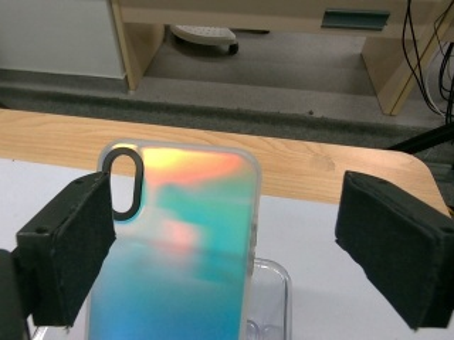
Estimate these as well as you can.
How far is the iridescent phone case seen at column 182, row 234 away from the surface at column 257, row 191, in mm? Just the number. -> 37
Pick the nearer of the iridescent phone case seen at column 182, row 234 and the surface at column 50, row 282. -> surface at column 50, row 282
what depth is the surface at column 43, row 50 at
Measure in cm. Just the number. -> 131.4
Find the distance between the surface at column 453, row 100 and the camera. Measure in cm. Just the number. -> 145.6
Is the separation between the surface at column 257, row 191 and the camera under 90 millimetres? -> no
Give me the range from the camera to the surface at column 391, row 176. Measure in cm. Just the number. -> 31.3
